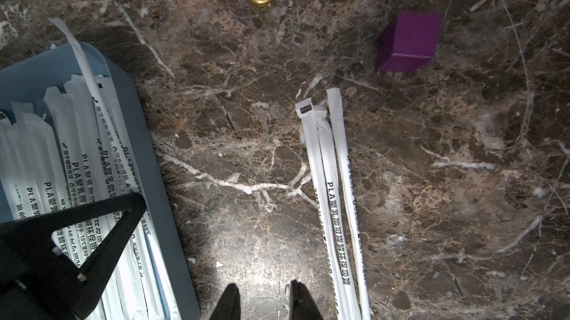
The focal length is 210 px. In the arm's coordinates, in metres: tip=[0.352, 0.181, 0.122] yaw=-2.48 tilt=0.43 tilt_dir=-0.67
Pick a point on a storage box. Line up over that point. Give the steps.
Storage box: pixel (19, 83)
Where the gripper would land: (276, 220)
Gap right in the image ≈ -0.226 m
Gap up in the image ≈ 0.117 m
Image right, in the arm's axes = (cos(yaw), sin(yaw)) = (cos(-2.48), sin(-2.48)) = (-0.789, -0.614)
Image up, in the arm's axes = (-sin(yaw), cos(yaw)) = (0.614, -0.789)
Move = gap right * image right + gap up * image up = -0.226 * (-0.789, -0.614) + 0.117 * (0.614, -0.789) = (0.250, 0.046) m
Goal = tip + move = (0.352, 0.181) + (0.250, 0.046) = (0.602, 0.227) m
Distance to move = sqrt(0.250^2 + 0.046^2) = 0.254 m
Lined up to begin with (within 0.02 m)? 0.254 >= 0.02, so no
